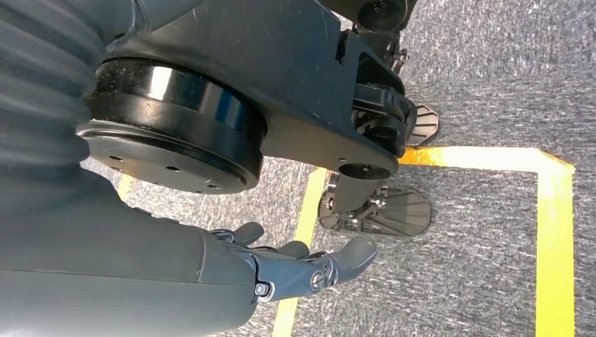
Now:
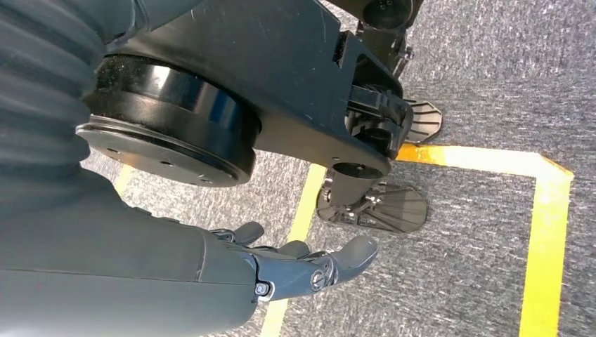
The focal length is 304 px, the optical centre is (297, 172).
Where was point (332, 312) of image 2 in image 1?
[341, 323]
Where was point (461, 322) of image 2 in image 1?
[475, 325]
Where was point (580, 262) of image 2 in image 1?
[590, 255]
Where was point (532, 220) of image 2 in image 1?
[537, 216]
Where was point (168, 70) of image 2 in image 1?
[171, 71]
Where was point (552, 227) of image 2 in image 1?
[558, 222]
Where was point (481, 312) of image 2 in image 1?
[495, 313]
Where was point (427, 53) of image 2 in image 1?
[419, 57]
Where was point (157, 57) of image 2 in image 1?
[159, 58]
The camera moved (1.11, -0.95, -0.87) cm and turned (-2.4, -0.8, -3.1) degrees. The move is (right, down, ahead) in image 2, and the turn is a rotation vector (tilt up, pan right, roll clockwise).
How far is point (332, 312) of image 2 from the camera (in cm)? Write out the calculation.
In image 1: (341, 323)
Lens distortion: small
With the camera's turn undone = (341, 323) rotated by (2.4, 0.8, 3.1) degrees = (337, 310)
Shift in x = 337 - 332 = 5 px, too small to triangulate
Depth by eye ≈ 77.1 cm
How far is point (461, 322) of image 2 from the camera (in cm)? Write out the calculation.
In image 1: (475, 325)
Lens distortion: small
With the camera's turn undone = (475, 325) rotated by (2.4, 0.8, 3.1) degrees = (469, 320)
Shift in x = 469 - 461 = 8 px, too small to triangulate
Depth by eye ≈ 63.5 cm
